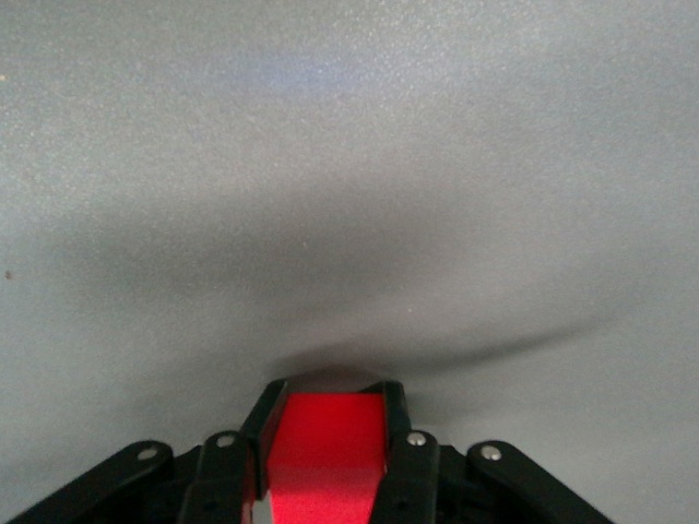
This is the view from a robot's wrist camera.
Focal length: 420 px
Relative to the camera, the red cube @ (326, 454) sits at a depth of 123 mm.
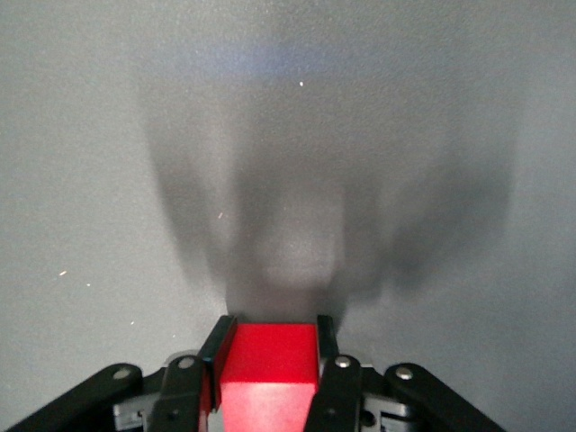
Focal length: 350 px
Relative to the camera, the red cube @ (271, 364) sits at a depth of 123 mm.
